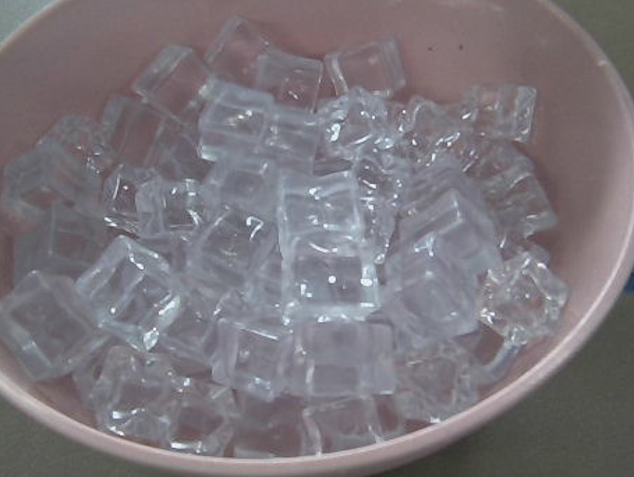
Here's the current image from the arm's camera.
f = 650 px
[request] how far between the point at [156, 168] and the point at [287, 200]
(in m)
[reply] 0.055 meters
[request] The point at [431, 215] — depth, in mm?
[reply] 214 millimeters
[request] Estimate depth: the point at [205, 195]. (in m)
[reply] 0.214 meters
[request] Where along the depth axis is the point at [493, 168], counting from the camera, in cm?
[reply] 22.9 centimeters
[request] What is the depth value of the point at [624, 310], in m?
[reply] 0.255 meters
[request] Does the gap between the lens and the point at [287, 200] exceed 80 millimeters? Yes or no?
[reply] yes
